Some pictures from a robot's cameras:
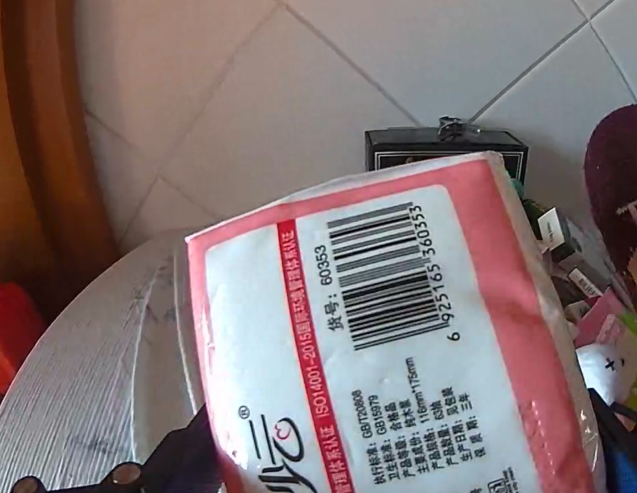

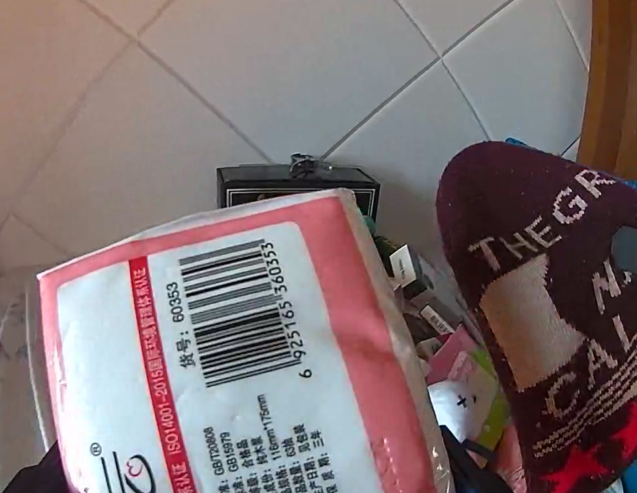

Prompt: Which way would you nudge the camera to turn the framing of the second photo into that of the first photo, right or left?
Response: left

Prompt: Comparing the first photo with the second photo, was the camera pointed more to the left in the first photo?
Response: yes

